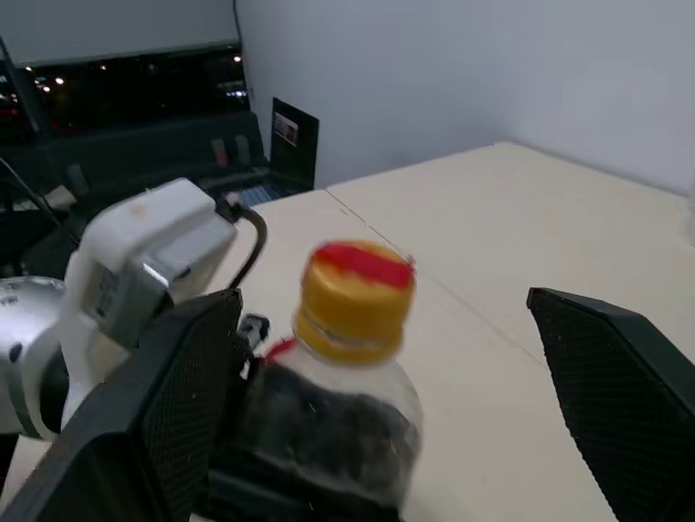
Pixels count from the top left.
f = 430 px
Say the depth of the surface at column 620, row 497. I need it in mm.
The camera is 69 mm from the surface at column 620, row 497.

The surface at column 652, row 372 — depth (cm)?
Somewhere near 6.3 cm.

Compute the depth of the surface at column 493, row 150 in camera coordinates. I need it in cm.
77.6 cm.

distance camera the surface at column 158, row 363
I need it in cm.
It's 6.5 cm away.

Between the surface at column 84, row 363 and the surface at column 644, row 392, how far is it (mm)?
Estimated: 165 mm.

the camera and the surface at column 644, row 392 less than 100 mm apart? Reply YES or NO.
YES

